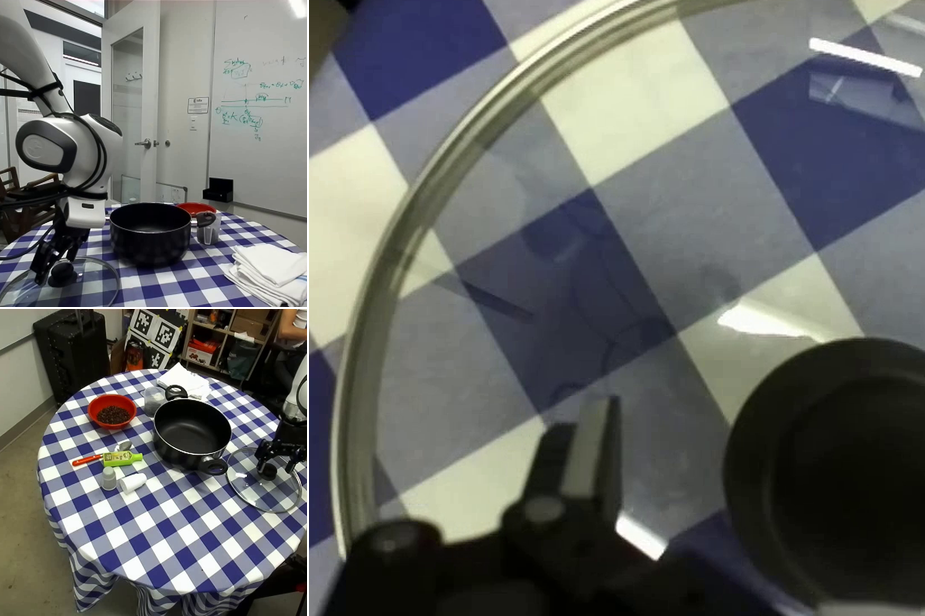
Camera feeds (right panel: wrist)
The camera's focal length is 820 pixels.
Looking through the camera, the knob @ (878, 479) is about 147 millimetres away.
Relative to the camera, pixel (525, 37) sits at a depth of 217 millimetres.
The scene depth at pixel (553, 246) is 215 millimetres.
Pixel (525, 37) and the knob @ (878, 479) are 142 millimetres apart.
Pixel (511, 214) is at a depth of 216 millimetres.
Seen from the camera, pixel (573, 107) lies at a depth of 214 millimetres.
